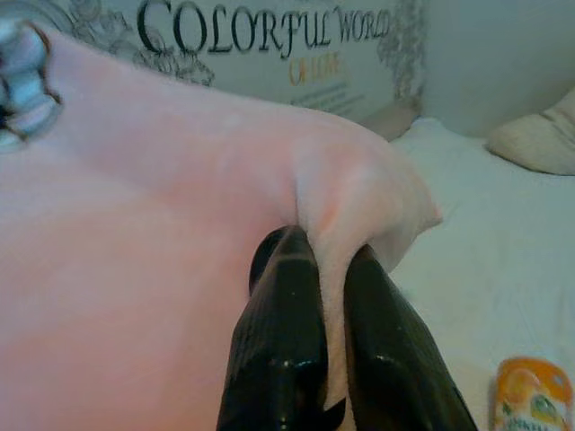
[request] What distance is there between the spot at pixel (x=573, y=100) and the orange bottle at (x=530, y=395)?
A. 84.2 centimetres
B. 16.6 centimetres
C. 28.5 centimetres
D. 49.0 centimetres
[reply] A
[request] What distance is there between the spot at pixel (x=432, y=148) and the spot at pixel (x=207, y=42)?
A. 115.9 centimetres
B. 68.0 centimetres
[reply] B
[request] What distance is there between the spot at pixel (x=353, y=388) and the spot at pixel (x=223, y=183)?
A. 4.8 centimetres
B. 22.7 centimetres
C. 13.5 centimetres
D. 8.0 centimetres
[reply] D
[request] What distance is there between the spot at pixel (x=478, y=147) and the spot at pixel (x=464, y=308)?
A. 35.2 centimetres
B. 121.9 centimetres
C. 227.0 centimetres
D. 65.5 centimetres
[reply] D
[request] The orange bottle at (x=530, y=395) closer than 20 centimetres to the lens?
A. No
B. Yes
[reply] A
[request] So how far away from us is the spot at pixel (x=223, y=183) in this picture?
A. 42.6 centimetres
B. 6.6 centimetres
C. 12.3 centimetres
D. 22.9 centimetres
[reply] C
